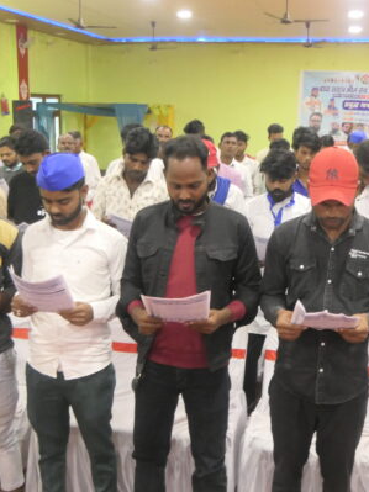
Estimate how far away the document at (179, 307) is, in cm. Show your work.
Opposite edges: (145, 309), (210, 306)
Real span ≈ 21.3 cm
Apparent span = sqrt((210 - 145)^2 + (309 - 306)^2) = 65 px
Focal length ≈ 630 px
Depth = focal length * real span / apparent span = 630 * 21.3 / 65 = 206.4 cm
